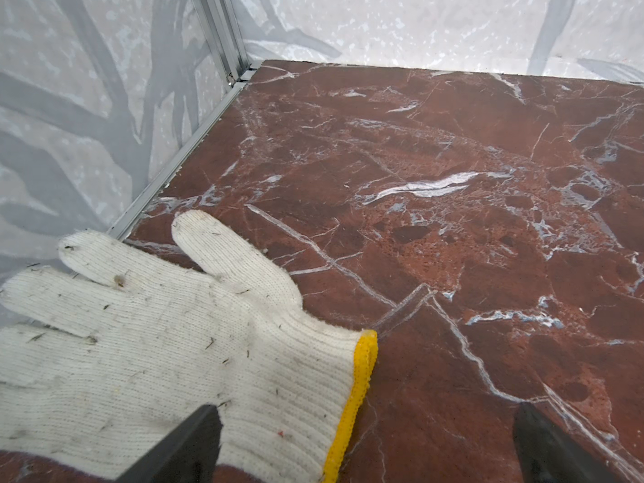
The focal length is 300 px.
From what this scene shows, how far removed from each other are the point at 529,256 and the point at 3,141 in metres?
0.375

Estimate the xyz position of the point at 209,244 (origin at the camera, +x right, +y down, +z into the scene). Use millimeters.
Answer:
(-75, 2, 222)

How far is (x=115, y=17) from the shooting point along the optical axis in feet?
1.026

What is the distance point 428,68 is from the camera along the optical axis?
1.131 ft

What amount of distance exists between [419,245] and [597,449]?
0.443 ft

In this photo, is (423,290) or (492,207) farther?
(492,207)

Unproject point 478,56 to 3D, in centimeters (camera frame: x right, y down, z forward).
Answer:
(19.2, -21.0, 35.2)

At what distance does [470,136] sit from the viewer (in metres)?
0.267

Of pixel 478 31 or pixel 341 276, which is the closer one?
pixel 341 276

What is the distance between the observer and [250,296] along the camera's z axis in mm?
191

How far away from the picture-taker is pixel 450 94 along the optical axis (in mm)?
311

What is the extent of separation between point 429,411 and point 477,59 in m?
0.382

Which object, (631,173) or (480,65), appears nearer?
(631,173)

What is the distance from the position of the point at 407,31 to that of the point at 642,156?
27.3 cm

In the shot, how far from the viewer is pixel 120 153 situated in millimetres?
333

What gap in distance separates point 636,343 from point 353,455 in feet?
0.543

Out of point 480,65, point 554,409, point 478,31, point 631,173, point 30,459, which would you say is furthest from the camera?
point 480,65

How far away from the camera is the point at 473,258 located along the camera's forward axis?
19.3 cm

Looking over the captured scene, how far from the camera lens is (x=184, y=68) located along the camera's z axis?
0.391 metres

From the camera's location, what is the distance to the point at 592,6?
0.284 m

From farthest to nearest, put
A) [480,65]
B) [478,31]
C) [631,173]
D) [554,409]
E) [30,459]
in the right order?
1. [480,65]
2. [478,31]
3. [631,173]
4. [30,459]
5. [554,409]

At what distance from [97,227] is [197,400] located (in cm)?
23.4

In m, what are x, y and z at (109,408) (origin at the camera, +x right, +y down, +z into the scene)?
(-0.103, 0.077, 0.165)
